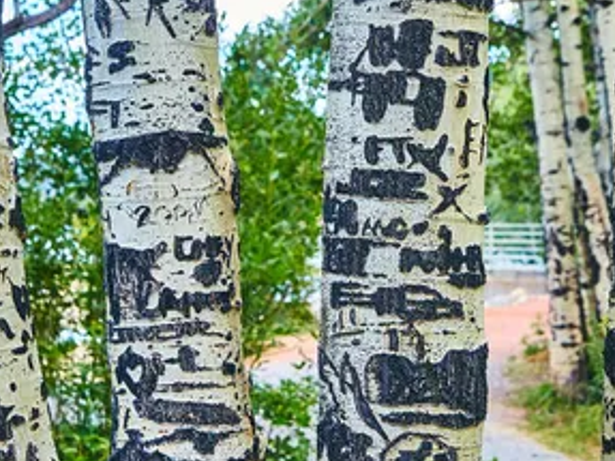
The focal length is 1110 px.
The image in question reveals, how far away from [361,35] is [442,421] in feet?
2.21

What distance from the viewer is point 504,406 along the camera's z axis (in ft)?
36.7

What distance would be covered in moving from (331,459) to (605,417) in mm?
1056

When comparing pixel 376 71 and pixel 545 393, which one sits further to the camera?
pixel 545 393

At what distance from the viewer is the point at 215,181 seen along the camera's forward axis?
211 cm

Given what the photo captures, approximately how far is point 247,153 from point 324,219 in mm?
3451

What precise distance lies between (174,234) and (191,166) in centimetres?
13

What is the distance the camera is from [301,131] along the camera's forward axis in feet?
18.0

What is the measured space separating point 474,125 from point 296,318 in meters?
3.57

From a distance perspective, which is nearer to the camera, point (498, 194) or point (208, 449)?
point (208, 449)

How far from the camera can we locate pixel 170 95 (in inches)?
82.0

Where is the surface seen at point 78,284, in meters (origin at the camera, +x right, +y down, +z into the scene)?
(-1.06, 0.24, 5.27)

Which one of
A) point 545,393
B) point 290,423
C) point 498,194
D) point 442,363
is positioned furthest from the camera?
point 498,194

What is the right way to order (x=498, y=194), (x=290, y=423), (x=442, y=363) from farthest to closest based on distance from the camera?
(x=498, y=194)
(x=290, y=423)
(x=442, y=363)

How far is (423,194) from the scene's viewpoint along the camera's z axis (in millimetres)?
1868

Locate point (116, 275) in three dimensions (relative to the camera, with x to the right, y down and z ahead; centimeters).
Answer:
(-35, 8, 210)

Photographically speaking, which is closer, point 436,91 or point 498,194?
point 436,91

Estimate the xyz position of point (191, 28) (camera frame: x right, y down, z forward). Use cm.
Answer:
(-22, -38, 210)

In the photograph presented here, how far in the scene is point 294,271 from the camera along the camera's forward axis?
5.19 meters

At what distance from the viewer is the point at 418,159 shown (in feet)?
6.14

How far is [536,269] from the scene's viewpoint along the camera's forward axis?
22.6 metres

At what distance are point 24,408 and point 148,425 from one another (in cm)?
23

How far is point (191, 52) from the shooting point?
2104 mm
